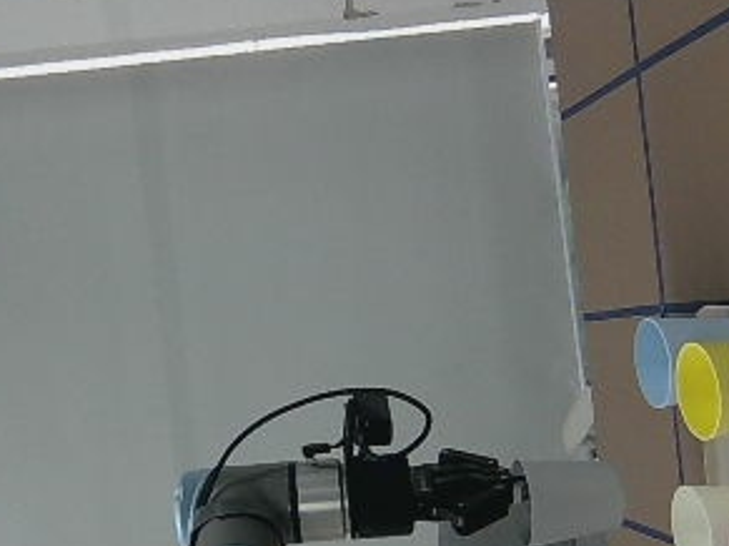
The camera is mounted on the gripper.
Operator: What's the distance from my viewpoint to point column 407, row 289?
Robot: 2.58 m.
Operator: which one closer to camera, point column 652, row 477 or point column 149, row 144?
Robot: Point column 652, row 477.
Operator: Length of the straight line joining point column 149, row 144 and point column 652, row 477?
Robot: 1.58 m.
Operator: Point column 407, row 289 to point column 281, row 28, how far?
Robot: 0.63 m.
Operator: Roughly how far is point column 176, row 374 from point column 329, row 96 in the actual scene?
Robot: 0.69 m.
Operator: depth of point column 176, row 374
Robot: 2.50 m.
